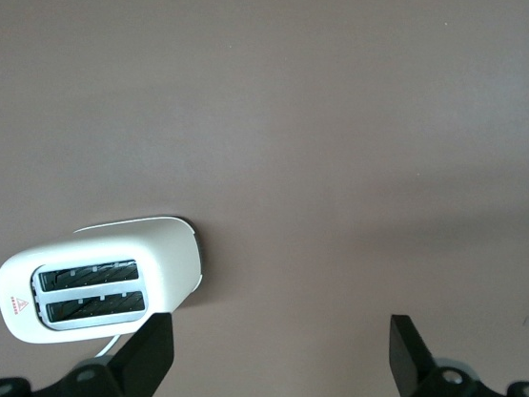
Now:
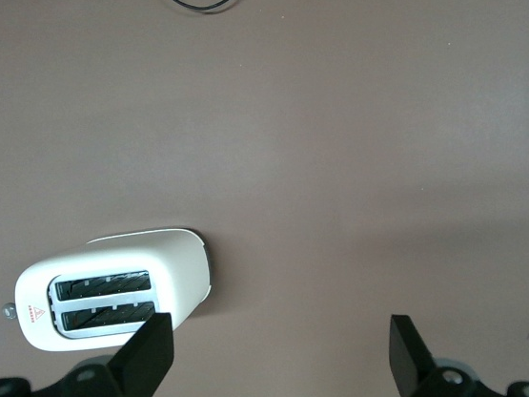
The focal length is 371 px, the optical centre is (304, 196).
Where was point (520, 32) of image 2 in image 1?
[519, 12]
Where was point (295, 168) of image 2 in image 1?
[287, 153]
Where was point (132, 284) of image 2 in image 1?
[120, 274]
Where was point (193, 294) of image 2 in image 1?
[183, 284]
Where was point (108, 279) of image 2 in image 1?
[95, 268]
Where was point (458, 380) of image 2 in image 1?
on the gripper
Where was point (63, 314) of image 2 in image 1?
[48, 305]
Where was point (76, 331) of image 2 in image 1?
[62, 323]
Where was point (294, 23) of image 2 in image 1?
[285, 2]
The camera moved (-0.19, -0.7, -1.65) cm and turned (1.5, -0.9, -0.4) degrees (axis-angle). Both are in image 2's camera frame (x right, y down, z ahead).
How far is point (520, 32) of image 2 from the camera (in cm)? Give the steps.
Same point in image 1: (519, 12)
Lens distortion: small
With the camera's turn undone = (519, 12) rotated by (-1.5, 0.9, 0.4) degrees = (525, 24)
Parallax in y = 24 − 32 = -8 px, too small to triangulate
Estimated depth ≈ 59.9 cm
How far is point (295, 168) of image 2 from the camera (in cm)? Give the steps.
Same point in image 1: (287, 153)
Lens distortion: small
With the camera's turn undone = (287, 153) rotated by (-1.5, 0.9, 0.4) degrees = (293, 163)
Parallax in y = 163 − 168 = -5 px, too small to triangulate
Estimated depth ≈ 62.2 cm
